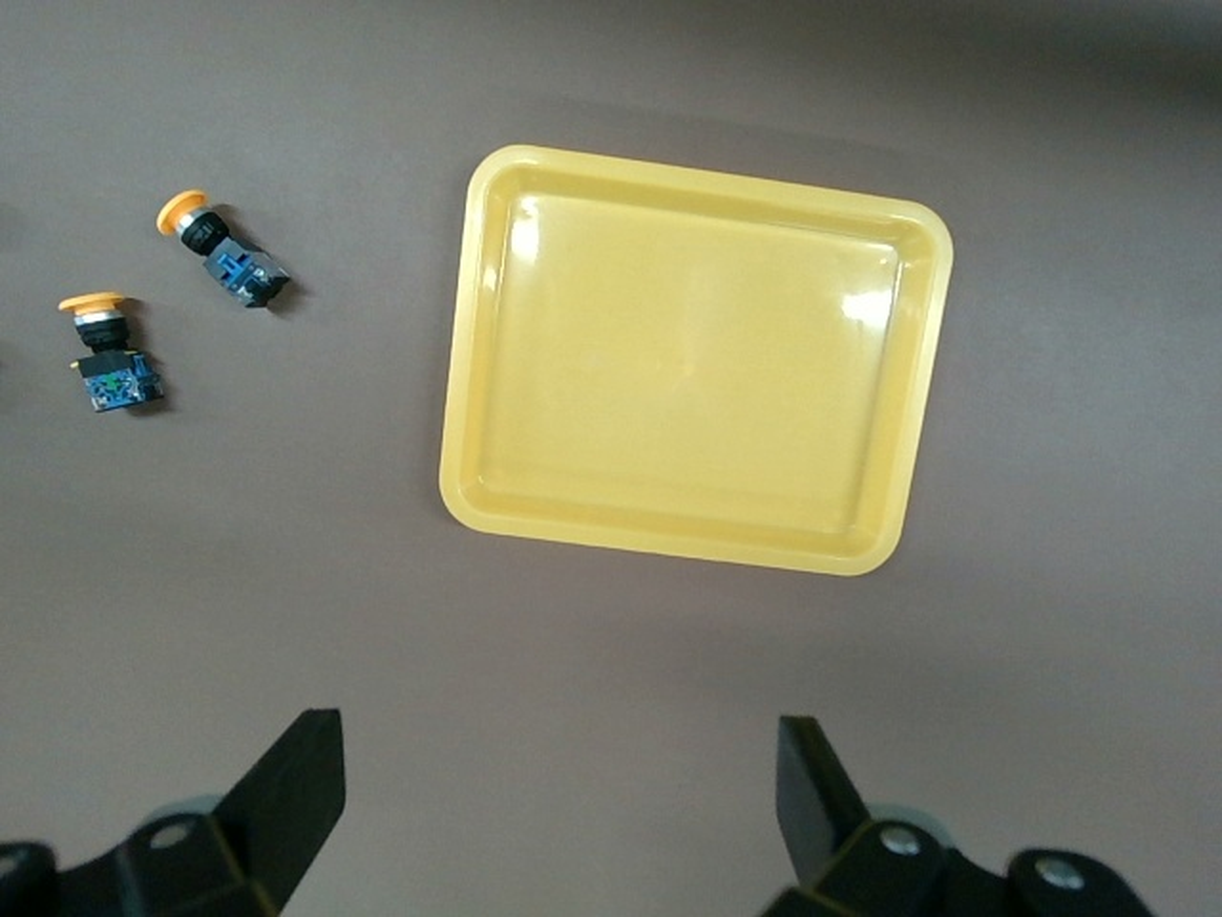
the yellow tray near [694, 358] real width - 33.9 centimetres.
